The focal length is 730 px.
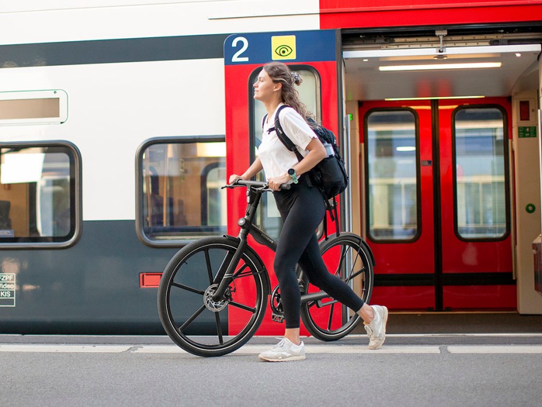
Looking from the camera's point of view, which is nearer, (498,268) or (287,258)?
(287,258)

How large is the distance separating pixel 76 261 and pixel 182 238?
748mm

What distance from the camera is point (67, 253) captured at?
16.4ft

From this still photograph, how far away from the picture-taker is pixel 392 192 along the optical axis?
7.07m

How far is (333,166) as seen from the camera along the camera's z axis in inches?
157

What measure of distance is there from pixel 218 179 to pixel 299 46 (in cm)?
104

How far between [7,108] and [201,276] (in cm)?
179

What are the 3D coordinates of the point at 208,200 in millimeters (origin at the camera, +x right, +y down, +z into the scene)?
(-422, -22, 4961)

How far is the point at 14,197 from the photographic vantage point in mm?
5179

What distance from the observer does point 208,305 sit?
4.04 m

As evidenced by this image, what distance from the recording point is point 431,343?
4.56 metres

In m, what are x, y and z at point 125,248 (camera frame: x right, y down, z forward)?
(-0.99, 0.30, 4.93)

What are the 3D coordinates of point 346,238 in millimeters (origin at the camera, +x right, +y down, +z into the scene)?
(475, 220, 4602)

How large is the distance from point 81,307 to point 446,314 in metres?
3.22

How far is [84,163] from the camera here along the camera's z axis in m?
4.97

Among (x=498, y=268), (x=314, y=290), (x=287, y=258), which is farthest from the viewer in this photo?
(x=498, y=268)

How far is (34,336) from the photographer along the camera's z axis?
5.01 metres

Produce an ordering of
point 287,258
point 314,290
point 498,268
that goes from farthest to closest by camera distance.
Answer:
point 498,268 > point 314,290 > point 287,258

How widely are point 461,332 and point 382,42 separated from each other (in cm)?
213

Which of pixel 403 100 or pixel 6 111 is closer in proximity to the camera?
pixel 6 111

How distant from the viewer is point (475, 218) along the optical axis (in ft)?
22.8

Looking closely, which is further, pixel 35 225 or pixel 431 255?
pixel 431 255

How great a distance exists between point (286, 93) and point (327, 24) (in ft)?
3.31
